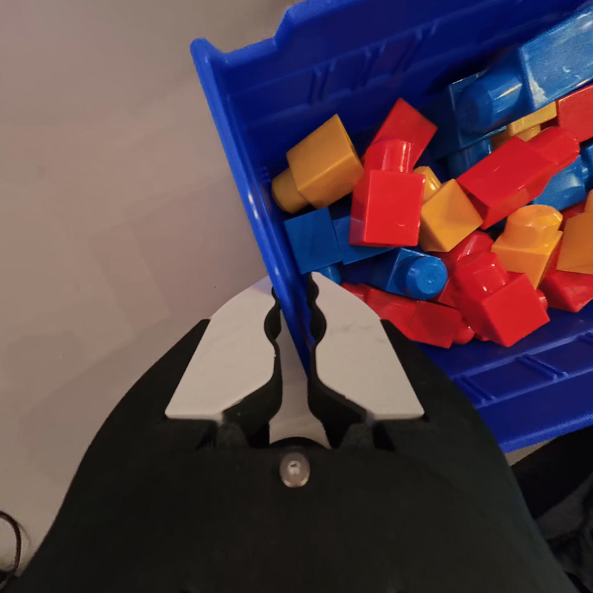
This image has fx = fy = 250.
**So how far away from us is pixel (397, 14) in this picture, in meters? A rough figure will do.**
~0.09 meters

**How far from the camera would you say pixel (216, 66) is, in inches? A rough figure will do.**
~4 inches

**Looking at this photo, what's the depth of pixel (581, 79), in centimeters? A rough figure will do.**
~12 centimeters

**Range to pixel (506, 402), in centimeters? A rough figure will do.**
~15 centimeters

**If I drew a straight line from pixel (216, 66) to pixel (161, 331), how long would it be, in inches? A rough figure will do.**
~7 inches

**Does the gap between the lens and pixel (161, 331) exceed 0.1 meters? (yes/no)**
yes

